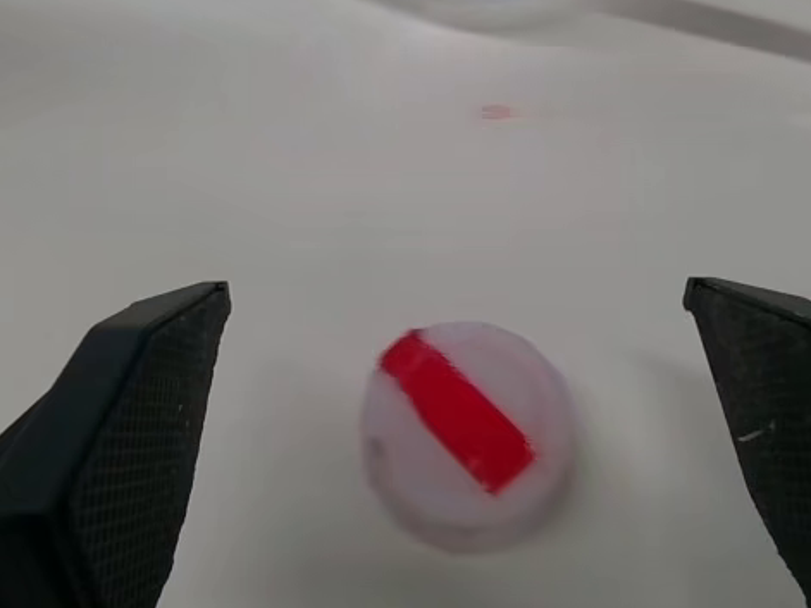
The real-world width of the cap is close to 4 cm.
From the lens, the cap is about 12 cm away.
